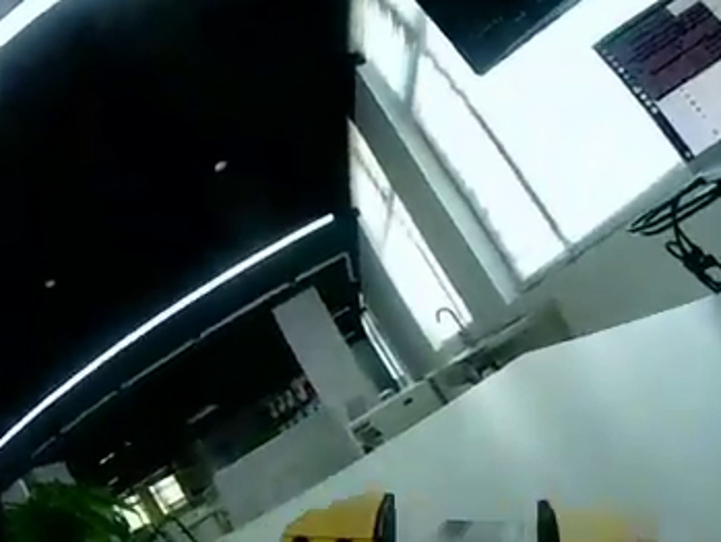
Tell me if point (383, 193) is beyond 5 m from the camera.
no

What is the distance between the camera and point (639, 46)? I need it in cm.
Somewhere near 46.6 cm.

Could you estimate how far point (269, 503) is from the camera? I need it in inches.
Estimated at 41.8 in.

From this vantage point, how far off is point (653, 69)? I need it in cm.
Estimated at 45.9 cm.

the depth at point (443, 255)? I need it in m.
2.547 m, roughly.

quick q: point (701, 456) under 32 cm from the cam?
yes

